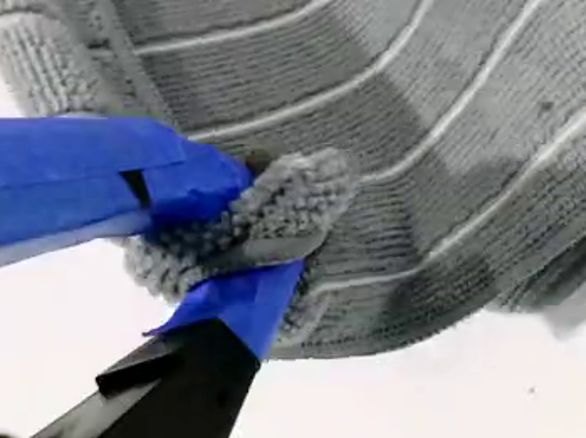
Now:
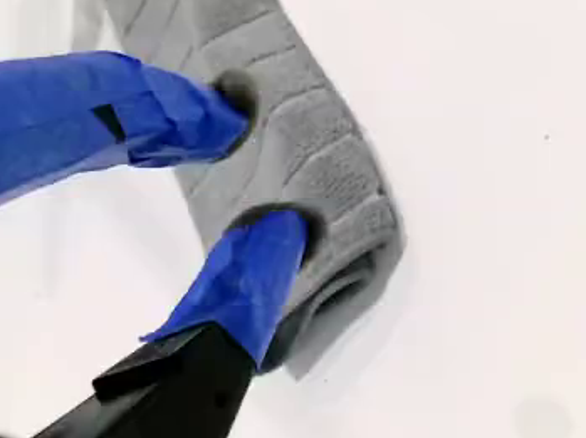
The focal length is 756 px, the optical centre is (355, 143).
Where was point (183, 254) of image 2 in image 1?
hidden
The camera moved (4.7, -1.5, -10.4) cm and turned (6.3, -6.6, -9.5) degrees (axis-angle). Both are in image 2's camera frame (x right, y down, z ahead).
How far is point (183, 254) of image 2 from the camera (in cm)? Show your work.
In image 1: hidden, so can't triangulate
Estimated depth ≈ 42.1 cm
